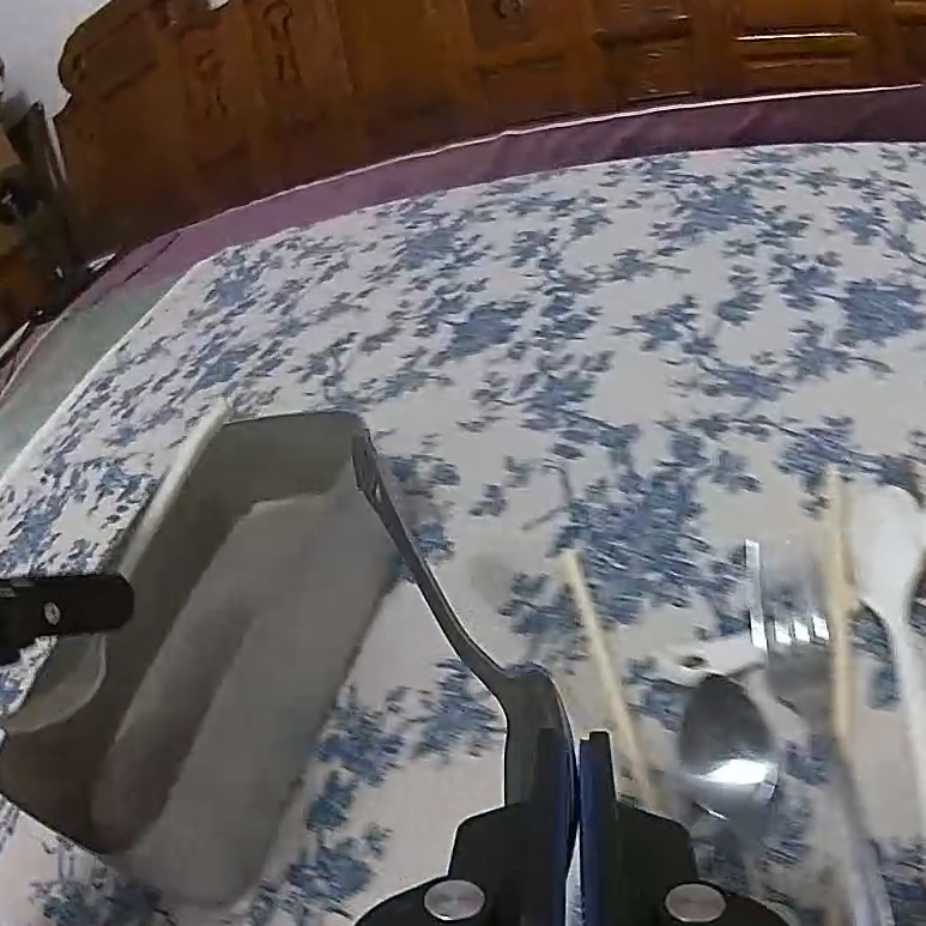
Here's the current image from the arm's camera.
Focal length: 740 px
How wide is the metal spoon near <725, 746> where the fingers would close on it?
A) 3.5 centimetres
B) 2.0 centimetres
A)
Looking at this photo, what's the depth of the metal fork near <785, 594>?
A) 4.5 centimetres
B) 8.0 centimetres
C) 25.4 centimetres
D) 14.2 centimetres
C)
